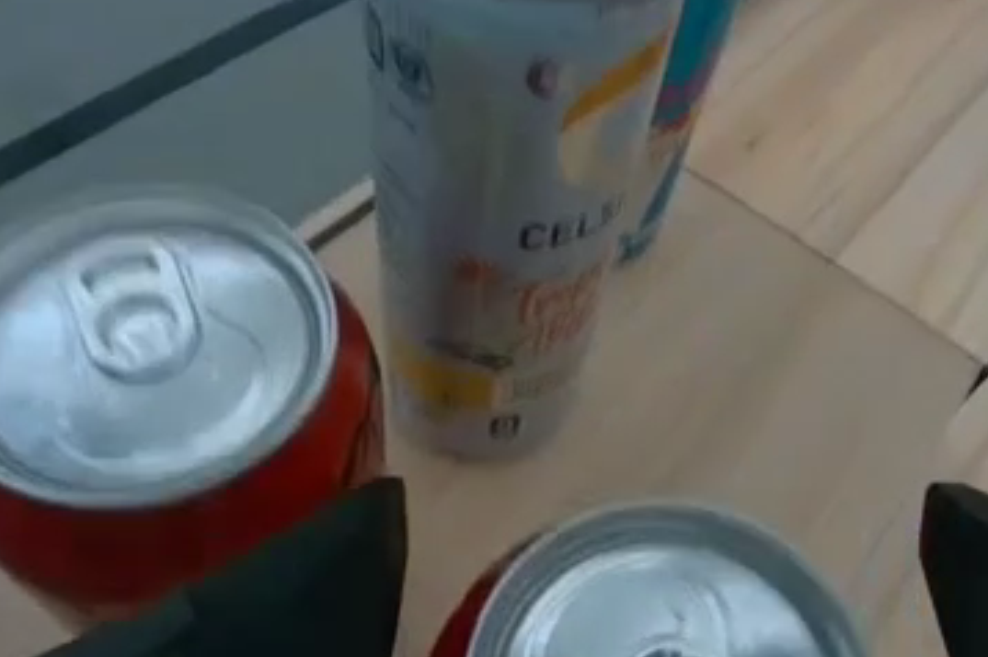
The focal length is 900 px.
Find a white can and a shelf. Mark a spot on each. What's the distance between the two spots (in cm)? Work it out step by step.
White can: pixel (520, 147), depth ≈ 15.8 cm
Shelf: pixel (782, 409), depth ≈ 28.9 cm
Offset across the image ≈ 8.8 cm
Depth offset = 28.9 - 15.8 = 13.1 cm
Total distance = √(offset across the image² + depth offset²) = √(8.8² + 13.1²) = 15.8 cm
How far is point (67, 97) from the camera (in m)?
1.468
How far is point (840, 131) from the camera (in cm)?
44.1
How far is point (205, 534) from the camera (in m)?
0.121
